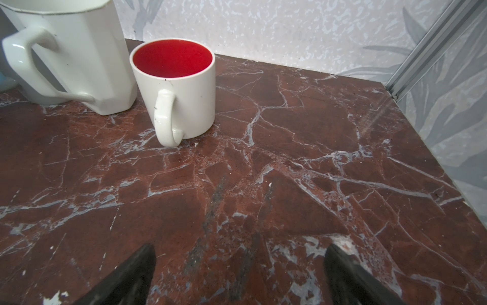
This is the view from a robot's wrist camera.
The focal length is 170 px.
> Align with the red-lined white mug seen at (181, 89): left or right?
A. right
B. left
B. left
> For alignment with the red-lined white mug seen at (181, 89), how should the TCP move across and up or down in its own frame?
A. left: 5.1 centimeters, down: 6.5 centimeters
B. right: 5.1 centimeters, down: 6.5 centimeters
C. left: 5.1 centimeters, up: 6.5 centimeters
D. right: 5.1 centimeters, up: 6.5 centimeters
C. left: 5.1 centimeters, up: 6.5 centimeters
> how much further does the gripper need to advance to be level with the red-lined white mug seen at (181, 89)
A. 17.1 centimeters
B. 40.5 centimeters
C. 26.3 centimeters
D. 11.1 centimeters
D. 11.1 centimeters
